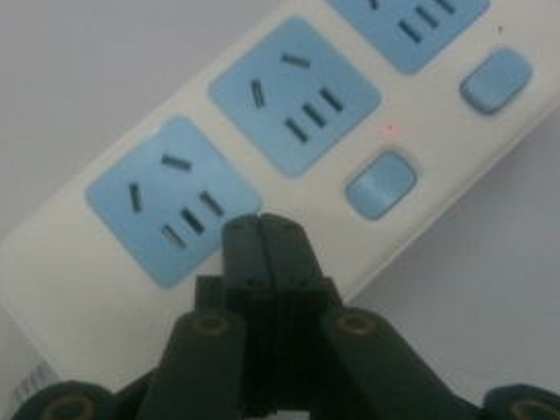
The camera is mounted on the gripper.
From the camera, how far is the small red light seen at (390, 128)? 4.8 in
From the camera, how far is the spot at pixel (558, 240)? 6.0 in
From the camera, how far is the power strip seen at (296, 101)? 4.7 in
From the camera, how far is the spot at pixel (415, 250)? 5.8 in
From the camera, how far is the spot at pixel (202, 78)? 4.7 in
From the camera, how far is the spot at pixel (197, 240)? 4.3 in
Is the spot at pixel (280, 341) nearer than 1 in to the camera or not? no
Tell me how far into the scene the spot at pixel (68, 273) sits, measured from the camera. 4.1 in
